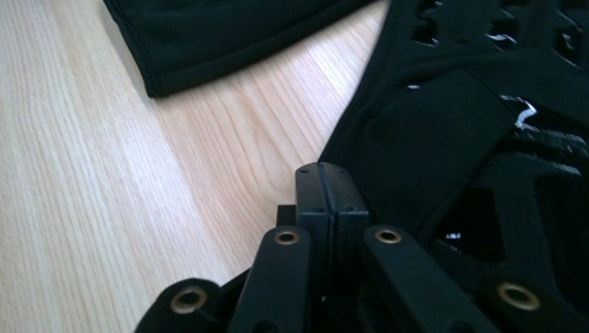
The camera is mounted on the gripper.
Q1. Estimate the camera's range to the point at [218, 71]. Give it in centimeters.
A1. approx. 13.9 centimeters

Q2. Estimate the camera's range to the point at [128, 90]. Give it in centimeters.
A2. approx. 13.8 centimeters

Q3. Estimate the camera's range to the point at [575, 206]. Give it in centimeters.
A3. approx. 9.2 centimeters

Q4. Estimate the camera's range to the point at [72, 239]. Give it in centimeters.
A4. approx. 11.4 centimeters

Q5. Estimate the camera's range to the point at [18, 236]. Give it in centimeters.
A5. approx. 11.5 centimeters

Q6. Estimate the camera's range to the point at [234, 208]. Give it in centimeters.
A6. approx. 11.7 centimeters

